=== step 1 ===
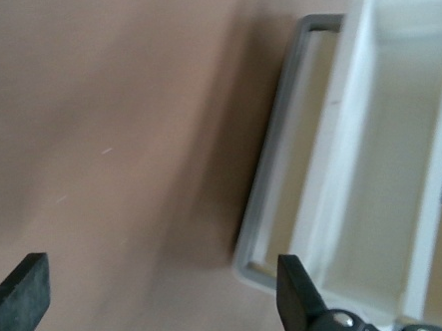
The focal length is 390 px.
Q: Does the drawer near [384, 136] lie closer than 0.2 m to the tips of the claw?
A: no
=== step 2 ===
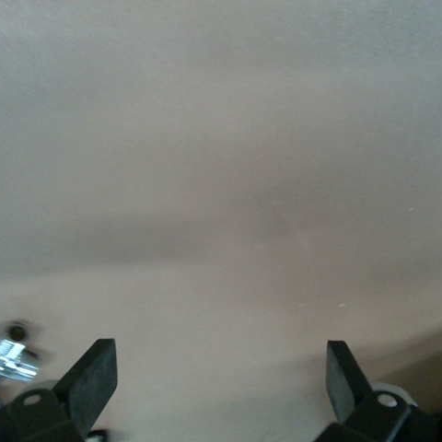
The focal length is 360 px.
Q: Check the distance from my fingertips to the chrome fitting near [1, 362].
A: 0.188 m
